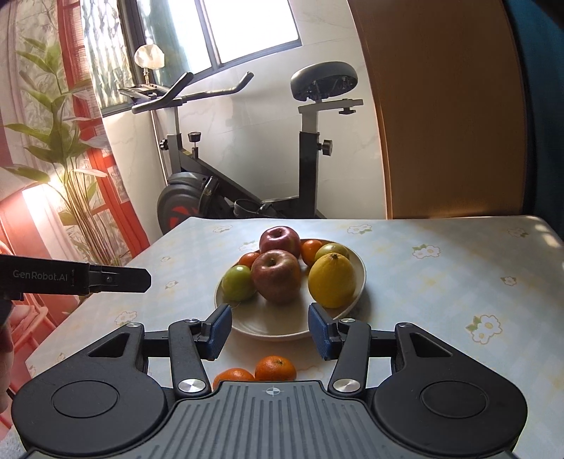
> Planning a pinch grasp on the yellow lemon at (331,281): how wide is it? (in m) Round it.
0.05 m
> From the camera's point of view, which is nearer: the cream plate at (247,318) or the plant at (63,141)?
the cream plate
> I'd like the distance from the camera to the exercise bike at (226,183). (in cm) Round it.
100 cm
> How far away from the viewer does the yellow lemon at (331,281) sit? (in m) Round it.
0.27 m
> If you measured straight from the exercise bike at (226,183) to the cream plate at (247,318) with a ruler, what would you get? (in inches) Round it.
30 in
